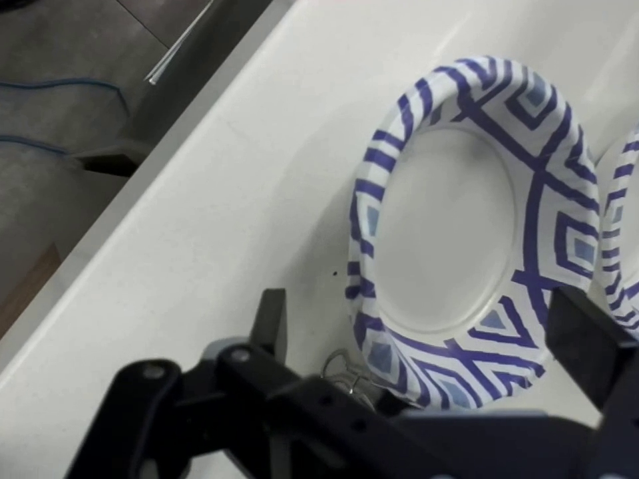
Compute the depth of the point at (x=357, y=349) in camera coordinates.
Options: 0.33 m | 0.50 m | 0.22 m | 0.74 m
0.22 m
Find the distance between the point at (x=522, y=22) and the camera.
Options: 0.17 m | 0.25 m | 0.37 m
0.25 m
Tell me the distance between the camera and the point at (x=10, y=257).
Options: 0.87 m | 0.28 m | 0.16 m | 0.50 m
0.87 m
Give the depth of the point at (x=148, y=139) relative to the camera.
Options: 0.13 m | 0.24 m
0.24 m
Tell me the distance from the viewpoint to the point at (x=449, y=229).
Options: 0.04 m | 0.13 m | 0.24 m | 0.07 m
0.24 m
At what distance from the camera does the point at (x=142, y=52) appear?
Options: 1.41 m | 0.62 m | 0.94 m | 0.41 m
0.94 m
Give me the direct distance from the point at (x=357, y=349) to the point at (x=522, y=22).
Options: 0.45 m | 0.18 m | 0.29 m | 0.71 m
0.18 m
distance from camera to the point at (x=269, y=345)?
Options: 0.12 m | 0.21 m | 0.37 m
0.12 m
